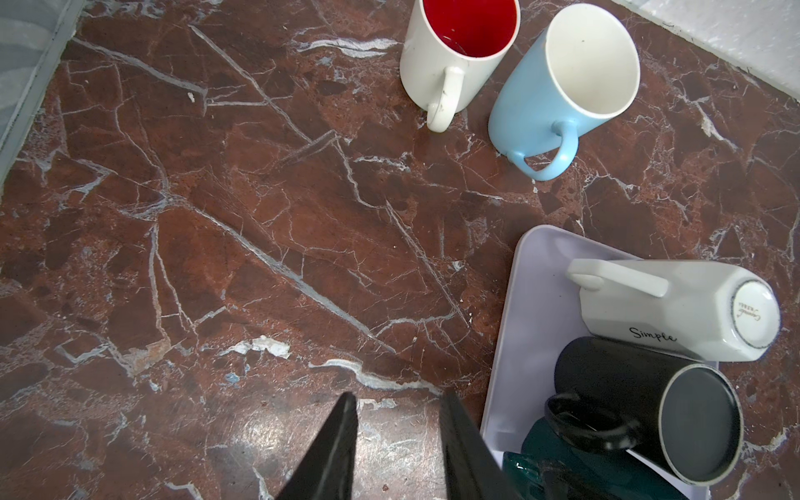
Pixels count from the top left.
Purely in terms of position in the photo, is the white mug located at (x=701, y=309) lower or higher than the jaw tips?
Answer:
higher
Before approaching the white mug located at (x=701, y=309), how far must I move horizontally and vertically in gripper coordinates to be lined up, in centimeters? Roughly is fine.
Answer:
22 to the right, 4 down
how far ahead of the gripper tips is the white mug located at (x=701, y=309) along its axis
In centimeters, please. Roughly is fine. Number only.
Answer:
10
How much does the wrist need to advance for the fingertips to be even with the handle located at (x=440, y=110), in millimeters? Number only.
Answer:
193
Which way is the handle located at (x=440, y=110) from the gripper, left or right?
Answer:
right
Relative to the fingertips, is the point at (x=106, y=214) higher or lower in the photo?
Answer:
higher
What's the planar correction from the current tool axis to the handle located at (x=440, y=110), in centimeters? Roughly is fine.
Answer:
4 to the right, 8 up
